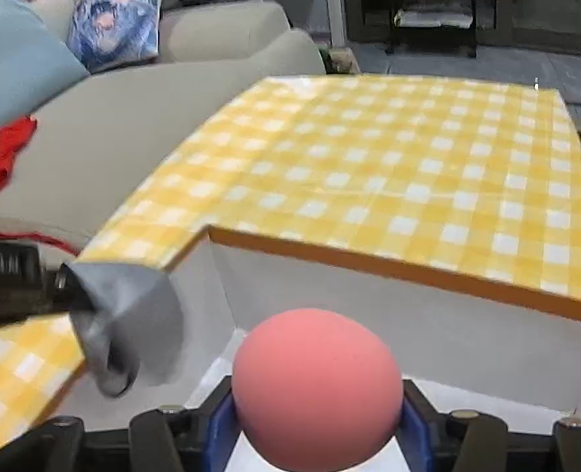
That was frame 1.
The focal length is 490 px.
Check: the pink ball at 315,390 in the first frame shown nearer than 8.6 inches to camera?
Yes.
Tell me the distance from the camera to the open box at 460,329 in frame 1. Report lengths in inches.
Approx. 11.8 inches.
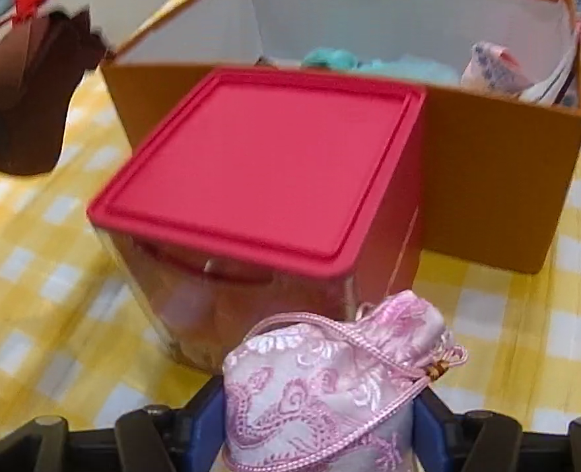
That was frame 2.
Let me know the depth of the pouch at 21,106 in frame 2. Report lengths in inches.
Approx. 7.7 inches.
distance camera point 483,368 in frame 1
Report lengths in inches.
Approx. 12.2 inches.
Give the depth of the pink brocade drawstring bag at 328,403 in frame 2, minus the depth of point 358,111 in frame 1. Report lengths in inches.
-25.5 inches.
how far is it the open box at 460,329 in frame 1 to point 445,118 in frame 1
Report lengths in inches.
Approx. 19.0 inches.
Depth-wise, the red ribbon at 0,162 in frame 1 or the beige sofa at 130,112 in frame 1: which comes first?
The red ribbon.
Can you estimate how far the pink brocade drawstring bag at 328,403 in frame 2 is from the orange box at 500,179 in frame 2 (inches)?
Approx. 6.7 inches.
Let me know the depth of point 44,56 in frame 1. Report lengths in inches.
Approx. 42.4 inches.
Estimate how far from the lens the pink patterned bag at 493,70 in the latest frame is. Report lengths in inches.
Approx. 11.8 inches.
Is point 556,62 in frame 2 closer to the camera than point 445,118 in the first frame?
Yes.
